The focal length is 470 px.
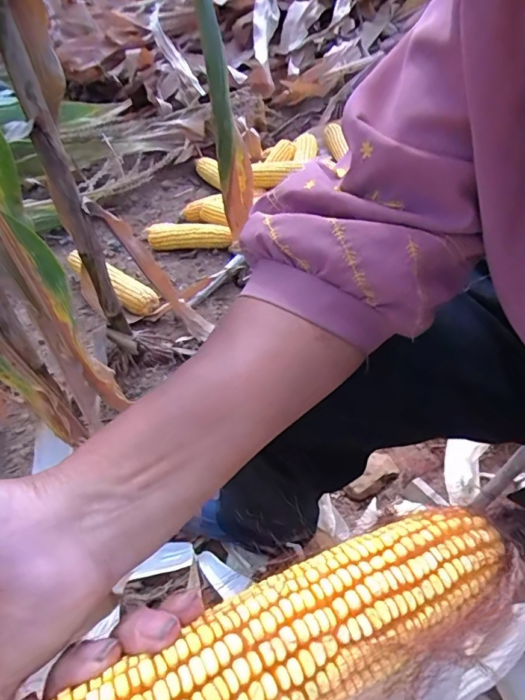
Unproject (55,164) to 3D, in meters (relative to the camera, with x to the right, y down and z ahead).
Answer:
(-0.255, -0.228, 0.573)

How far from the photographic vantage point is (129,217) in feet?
3.78

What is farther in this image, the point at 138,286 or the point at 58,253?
the point at 58,253

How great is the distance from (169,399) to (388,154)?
157 mm

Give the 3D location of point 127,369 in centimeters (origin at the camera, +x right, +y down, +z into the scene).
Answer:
(-23.6, 3.4, 81.8)

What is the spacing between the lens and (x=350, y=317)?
10.07 inches

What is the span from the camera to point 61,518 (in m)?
0.17

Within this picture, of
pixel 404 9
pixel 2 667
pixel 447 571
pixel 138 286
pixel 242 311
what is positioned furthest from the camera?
pixel 404 9

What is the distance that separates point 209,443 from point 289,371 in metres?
0.06

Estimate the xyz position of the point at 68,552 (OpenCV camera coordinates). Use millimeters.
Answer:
(-69, 72, 168)

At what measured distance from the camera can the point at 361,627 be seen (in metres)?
0.18

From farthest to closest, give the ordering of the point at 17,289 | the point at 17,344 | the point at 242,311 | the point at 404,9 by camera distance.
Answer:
1. the point at 404,9
2. the point at 17,344
3. the point at 17,289
4. the point at 242,311

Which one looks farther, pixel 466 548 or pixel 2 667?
pixel 466 548

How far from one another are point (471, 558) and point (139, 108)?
1.42 m

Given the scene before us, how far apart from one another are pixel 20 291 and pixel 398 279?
0.45 meters

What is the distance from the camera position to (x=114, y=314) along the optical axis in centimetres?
75.1

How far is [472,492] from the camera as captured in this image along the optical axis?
2.291 ft

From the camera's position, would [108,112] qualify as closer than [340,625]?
No

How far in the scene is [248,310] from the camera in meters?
0.26

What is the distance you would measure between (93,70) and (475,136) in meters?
1.46

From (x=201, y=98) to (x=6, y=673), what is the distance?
136.0 centimetres

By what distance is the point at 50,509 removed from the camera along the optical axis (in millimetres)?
171

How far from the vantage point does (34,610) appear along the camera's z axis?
163mm
